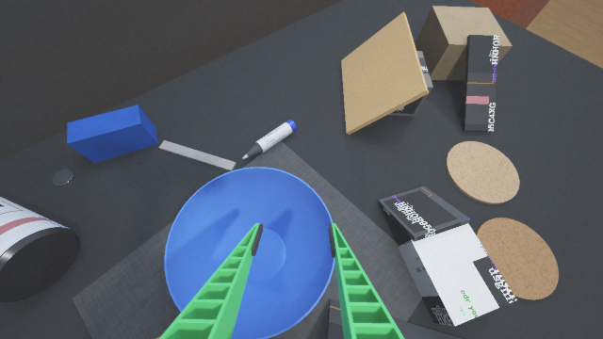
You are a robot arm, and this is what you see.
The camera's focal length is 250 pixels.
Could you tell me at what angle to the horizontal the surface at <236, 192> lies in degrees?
approximately 58 deg

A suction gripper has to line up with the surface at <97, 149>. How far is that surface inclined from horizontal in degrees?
approximately 90 deg

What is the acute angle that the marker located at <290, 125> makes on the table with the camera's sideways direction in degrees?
approximately 42 deg

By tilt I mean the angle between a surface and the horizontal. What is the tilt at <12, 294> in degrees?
approximately 90 deg

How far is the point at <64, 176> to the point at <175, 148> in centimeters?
approximately 14.3 cm

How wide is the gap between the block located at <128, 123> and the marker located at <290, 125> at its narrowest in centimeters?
approximately 12.9 cm

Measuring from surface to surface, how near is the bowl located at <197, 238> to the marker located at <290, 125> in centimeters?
approximately 7.0 cm

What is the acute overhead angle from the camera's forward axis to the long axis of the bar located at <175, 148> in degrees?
approximately 75 deg

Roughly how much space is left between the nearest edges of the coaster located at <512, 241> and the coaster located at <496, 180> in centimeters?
approximately 2.0 cm

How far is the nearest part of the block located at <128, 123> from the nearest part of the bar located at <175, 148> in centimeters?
approximately 0.6 cm

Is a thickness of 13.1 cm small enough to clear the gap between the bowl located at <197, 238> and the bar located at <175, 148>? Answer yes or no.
no

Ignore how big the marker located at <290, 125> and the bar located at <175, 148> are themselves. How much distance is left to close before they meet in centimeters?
approximately 1.3 cm

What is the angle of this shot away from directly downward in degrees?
approximately 28 deg

